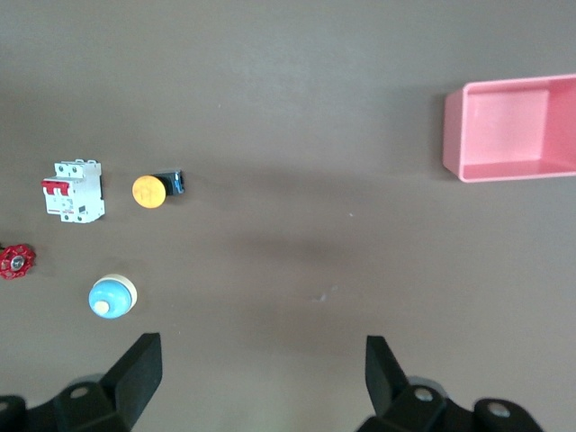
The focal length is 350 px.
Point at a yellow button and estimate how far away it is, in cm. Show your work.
Location: (148, 191)
Edges: (137, 179), (161, 203)
Apparent size = √((161 - 137)² + (203 - 179)²) = 34 px
Actual size ≈ 3.9 cm
Depth = focal length · actual size / apparent size = 350 · 3.9 / 34 = 40.1 cm
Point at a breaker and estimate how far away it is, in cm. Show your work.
Location: (73, 193)
Edges: (70, 161), (75, 222)
Apparent size = √((75 - 70)² + (222 - 161)²) = 61 px
Actual size ≈ 7.9 cm
Depth = focal length · actual size / apparent size = 350 · 7.9 / 61 = 45.3 cm
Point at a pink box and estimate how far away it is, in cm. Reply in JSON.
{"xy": [510, 128], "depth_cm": 44.8}
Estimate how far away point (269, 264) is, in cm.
51.1
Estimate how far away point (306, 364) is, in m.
0.557
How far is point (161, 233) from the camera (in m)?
0.503
